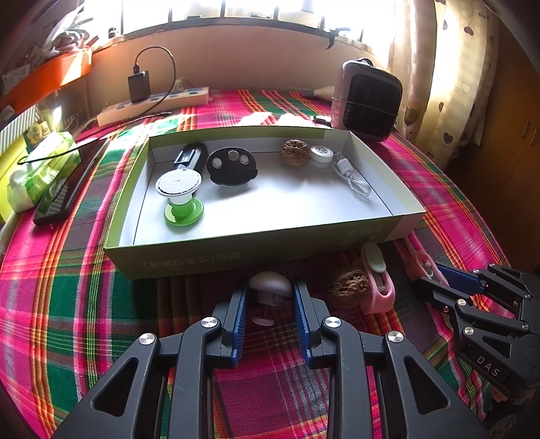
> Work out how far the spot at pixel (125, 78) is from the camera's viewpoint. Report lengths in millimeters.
340 mm or so.
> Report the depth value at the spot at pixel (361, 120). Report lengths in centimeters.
27.6 cm from the camera.
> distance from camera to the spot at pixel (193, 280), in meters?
Depth: 0.127 m.
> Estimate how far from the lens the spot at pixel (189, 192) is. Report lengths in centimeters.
Somewhere near 13.1 cm.
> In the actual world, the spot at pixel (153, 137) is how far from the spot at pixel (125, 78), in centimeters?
Approximately 43.3 cm.
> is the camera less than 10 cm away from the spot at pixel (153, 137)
No.
